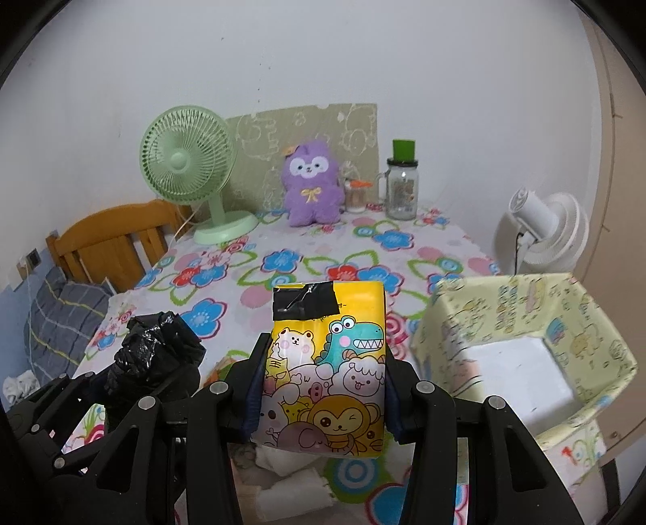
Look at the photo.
Prompt: Which of the purple plush at <313, 192> or the yellow cartoon tissue pack at <324, 385> would leave less free room in a box after being packed?
Response: the purple plush

Prompt: If the camera's view of one object were obstructed by the other after lining them up, which would be doing the obstructing, the yellow cartoon tissue pack at <324, 385> or the purple plush at <313, 192>?
Response: the yellow cartoon tissue pack

Prompt: Scanning this photo from bottom to top, which of the purple plush at <313, 192> or the yellow cartoon tissue pack at <324, 385> do you reach last?
Response: the purple plush

